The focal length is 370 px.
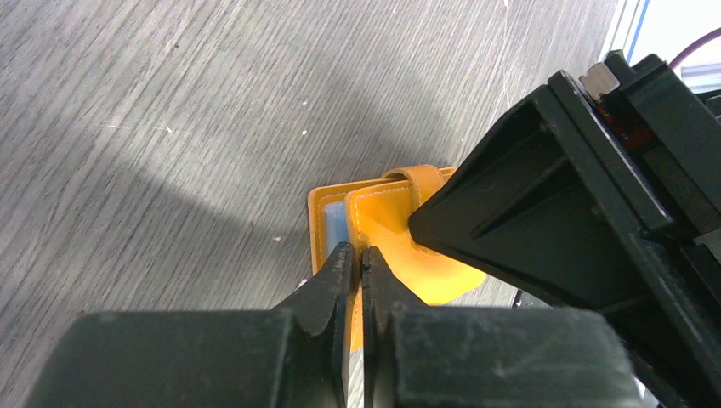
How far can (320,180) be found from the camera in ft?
0.522

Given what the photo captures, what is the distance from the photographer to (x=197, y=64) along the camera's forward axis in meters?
0.122

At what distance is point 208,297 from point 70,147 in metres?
0.064

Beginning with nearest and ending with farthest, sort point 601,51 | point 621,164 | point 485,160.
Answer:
point 621,164 → point 485,160 → point 601,51

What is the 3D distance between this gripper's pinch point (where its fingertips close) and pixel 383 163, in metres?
0.053

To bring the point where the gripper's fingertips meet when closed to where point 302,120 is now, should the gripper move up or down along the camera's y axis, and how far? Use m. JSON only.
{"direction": "up", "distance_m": 0.053}

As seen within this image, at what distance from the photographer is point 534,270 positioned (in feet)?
0.381

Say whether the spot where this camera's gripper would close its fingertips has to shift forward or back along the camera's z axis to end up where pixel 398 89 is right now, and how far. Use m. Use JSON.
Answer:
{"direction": "forward", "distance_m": 0.034}

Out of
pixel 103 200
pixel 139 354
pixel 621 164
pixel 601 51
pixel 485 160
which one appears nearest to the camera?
pixel 139 354

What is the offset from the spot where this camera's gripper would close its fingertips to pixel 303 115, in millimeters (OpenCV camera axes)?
(-21, -55, 1)

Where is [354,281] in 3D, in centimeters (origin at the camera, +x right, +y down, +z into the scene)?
(-0.2, 2.4, 11.9)

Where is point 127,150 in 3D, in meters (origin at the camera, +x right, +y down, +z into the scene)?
(-0.072, -0.017, 0.112)

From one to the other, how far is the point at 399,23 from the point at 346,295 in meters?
0.143

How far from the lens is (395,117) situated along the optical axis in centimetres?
18.5

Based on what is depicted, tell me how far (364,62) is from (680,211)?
0.423ft

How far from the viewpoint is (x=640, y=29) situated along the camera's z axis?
419 mm

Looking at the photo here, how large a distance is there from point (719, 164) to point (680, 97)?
18 mm

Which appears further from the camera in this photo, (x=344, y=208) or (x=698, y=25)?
(x=698, y=25)

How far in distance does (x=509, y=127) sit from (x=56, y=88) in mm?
133

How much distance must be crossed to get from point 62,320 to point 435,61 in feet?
0.638

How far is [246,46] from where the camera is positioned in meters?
0.132

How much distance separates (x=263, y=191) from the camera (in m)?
0.143

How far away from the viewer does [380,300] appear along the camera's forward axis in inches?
3.34

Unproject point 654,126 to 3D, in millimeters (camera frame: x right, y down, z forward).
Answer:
(72, -20, 90)

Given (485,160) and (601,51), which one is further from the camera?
(601,51)

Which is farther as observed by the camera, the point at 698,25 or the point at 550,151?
the point at 698,25

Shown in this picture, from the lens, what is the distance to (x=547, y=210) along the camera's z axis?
115 mm
